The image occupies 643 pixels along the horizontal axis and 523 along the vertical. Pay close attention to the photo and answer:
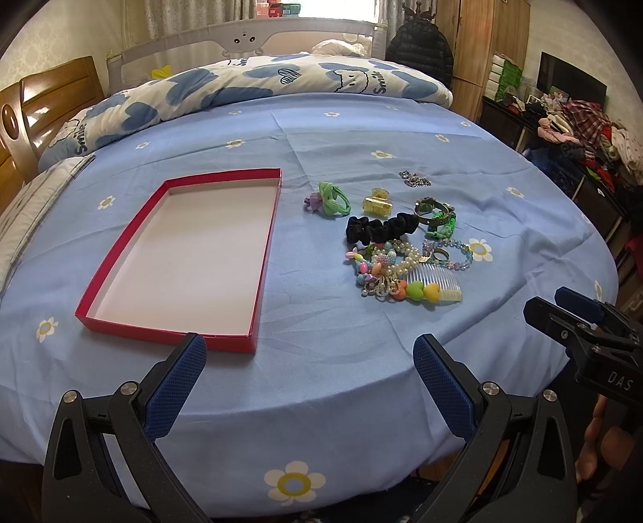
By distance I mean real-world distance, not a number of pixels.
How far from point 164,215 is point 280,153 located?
0.25 meters

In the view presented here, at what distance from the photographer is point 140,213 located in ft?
0.98

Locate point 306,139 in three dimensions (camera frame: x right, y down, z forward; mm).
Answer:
(-7, -276, 500)

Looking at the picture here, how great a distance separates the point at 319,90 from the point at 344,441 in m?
1.03

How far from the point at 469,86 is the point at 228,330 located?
8.098 feet

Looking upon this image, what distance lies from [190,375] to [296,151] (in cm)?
45.5

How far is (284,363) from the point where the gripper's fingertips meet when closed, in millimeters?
72

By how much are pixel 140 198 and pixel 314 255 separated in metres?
0.35

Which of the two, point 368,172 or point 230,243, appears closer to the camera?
point 230,243

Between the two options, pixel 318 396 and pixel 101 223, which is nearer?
pixel 318 396

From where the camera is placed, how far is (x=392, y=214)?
0.33 metres

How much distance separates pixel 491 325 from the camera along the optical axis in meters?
0.20

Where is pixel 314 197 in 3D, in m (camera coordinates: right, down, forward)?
(0.006, -0.089, 0.319)

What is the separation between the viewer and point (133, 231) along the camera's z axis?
0.28 meters

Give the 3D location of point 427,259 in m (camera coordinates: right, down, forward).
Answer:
(0.137, -0.007, 0.267)

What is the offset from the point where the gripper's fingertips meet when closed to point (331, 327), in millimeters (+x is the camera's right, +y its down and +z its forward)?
(19, 19, 78)

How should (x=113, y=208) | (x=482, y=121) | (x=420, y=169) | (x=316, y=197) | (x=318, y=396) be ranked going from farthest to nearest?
1. (x=482, y=121)
2. (x=420, y=169)
3. (x=113, y=208)
4. (x=316, y=197)
5. (x=318, y=396)

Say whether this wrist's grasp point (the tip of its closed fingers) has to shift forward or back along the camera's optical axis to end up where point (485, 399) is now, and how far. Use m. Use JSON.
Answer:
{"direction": "back", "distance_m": 0.074}

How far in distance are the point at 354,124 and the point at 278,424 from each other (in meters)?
0.69

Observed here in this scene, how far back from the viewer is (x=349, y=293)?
23.5 cm

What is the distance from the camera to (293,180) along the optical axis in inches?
15.24

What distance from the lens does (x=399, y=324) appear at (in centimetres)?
20.7

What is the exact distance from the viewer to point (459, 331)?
19.6 cm

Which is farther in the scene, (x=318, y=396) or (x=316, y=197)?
(x=316, y=197)

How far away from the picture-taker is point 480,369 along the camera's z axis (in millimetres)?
170

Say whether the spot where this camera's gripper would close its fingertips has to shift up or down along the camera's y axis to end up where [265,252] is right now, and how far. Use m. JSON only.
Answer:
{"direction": "up", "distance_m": 0.048}

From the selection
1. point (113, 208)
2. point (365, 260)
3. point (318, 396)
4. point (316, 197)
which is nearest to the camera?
point (318, 396)
